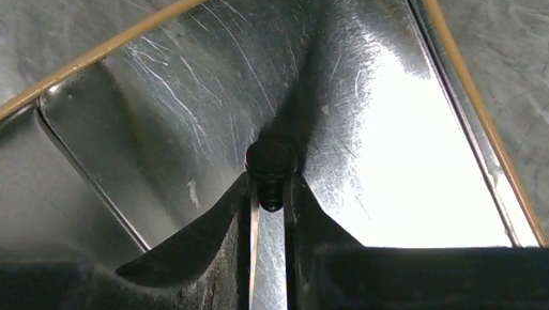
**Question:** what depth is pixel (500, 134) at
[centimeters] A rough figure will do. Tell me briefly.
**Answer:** The camera sees pixel (500, 134) at a depth of 14 centimeters.

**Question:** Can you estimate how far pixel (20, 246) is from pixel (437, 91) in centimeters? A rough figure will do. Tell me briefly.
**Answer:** The actual distance between pixel (437, 91) and pixel (20, 246) is close to 15 centimeters.

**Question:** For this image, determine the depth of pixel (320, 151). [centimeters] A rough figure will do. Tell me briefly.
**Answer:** Pixel (320, 151) lies at roughly 14 centimeters from the camera.

